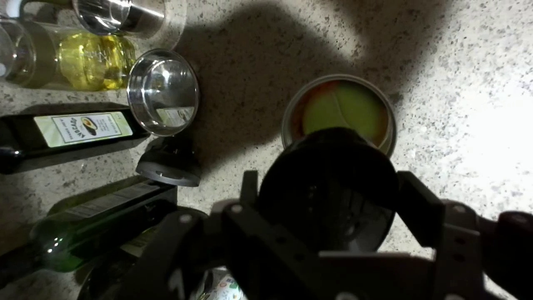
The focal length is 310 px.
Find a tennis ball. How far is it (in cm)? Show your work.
Location: (347, 108)
Edge pixels: (305, 104), (387, 117)
Size in pixels = √((387 − 305)² + (117 − 104)²) = 83 px
Real size ≈ 5.8 cm
Distance = focal length × real size ÷ size in pixels = 310 × 5.8 ÷ 83 = 21.7 cm
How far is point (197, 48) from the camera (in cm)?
46.7
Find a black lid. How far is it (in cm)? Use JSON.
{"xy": [327, 187], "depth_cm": 15.3}
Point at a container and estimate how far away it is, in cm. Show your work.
Location: (338, 78)
Edge pixels: (285, 108), (394, 118)
Size in pixels = √((394 − 285)² + (118 − 108)²) = 109 px
Real size ≈ 7.3 cm
Distance = focal length × real size ÷ size in pixels = 310 × 7.3 ÷ 109 = 20.8 cm
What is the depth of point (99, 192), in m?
0.455
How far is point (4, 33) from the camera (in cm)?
34.7
